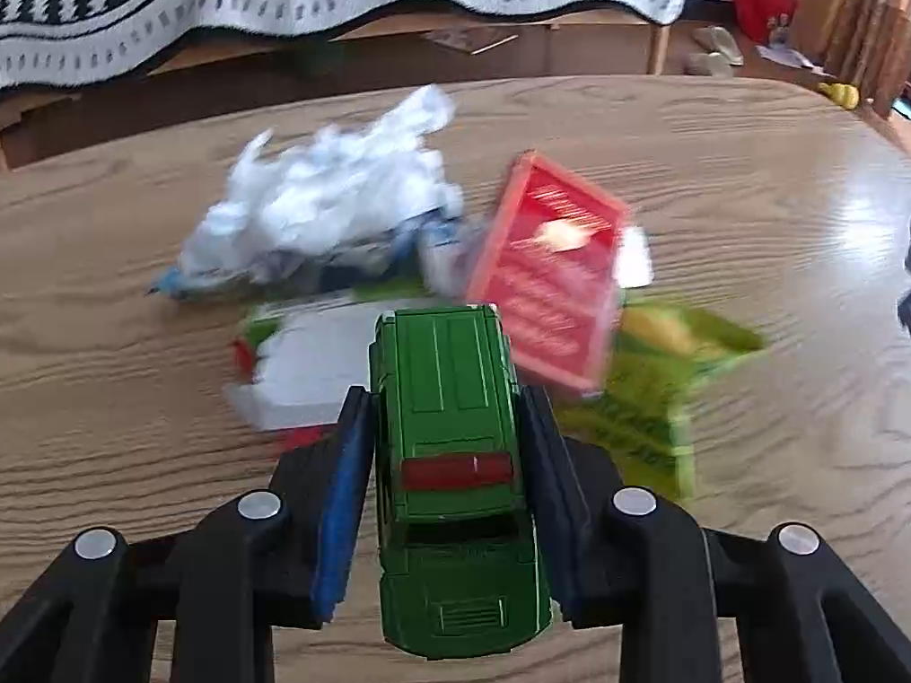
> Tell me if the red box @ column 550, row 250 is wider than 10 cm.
No.
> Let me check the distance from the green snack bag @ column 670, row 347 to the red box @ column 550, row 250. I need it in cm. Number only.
5.8
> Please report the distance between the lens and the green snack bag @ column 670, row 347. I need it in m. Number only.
0.191
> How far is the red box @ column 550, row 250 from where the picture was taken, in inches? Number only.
7.8
